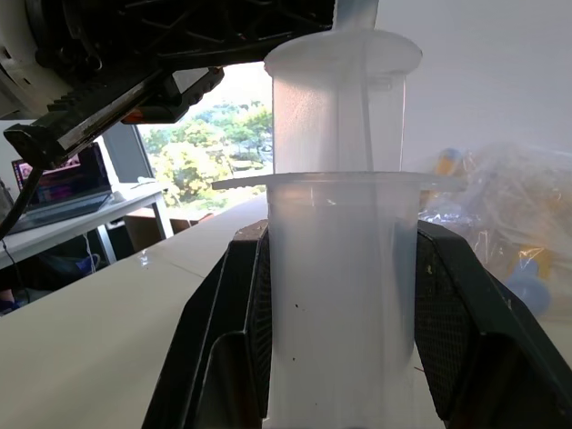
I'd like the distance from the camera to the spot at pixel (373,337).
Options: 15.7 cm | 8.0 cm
8.0 cm
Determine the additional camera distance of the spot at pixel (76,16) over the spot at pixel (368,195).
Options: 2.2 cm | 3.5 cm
3.5 cm
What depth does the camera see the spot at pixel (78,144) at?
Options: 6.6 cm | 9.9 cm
9.9 cm
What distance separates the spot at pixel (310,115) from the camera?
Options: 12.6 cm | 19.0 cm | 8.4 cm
8.4 cm
